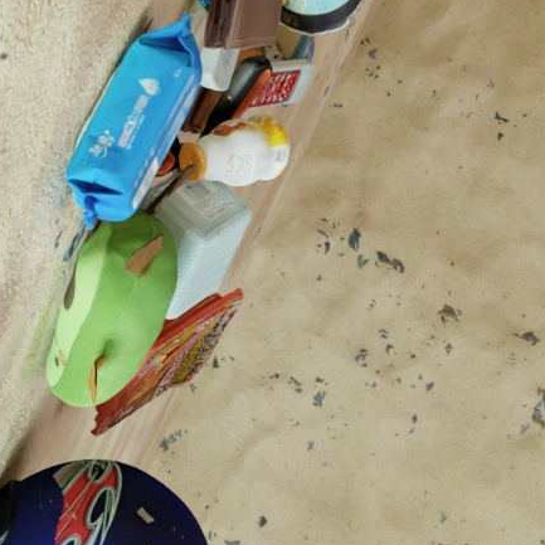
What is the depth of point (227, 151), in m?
1.043
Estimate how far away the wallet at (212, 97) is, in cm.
117.9
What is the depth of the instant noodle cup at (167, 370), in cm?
125.9
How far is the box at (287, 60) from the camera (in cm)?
144.7
